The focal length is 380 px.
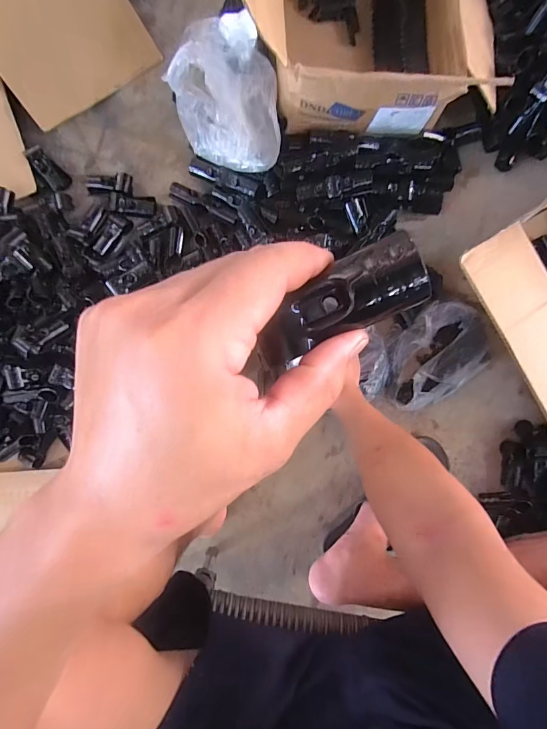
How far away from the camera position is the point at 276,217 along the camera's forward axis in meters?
0.693

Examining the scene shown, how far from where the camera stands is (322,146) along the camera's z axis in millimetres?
678

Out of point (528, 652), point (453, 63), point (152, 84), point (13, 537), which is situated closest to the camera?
point (13, 537)

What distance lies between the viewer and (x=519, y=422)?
2.312 feet

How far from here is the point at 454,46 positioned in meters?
0.649

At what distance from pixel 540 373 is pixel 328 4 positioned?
30.98 inches

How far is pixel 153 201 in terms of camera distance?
0.714 m

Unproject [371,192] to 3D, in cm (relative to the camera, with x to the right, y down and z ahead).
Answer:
(17.5, -30.6, 68.9)

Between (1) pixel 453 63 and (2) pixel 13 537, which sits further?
(1) pixel 453 63

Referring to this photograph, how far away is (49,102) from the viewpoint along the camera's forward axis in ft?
2.326

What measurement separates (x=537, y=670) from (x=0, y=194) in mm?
917

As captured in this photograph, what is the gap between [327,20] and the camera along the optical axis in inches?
30.22

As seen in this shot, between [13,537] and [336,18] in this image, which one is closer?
[13,537]

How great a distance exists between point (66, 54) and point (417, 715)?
1089mm

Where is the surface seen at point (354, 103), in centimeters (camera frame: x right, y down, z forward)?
(13.0, -41.9, 62.8)

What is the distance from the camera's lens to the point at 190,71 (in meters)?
0.708

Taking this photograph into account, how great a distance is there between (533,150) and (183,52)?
0.647m

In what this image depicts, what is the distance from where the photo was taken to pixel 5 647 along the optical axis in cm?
14.5

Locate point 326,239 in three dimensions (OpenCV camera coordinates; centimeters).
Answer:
(9.5, -22.0, 68.3)

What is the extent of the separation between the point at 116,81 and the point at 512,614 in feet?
3.148

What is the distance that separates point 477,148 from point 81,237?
0.764m

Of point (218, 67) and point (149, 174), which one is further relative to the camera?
point (149, 174)

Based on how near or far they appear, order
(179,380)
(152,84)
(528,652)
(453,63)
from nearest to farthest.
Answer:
1. (179,380)
2. (528,652)
3. (453,63)
4. (152,84)
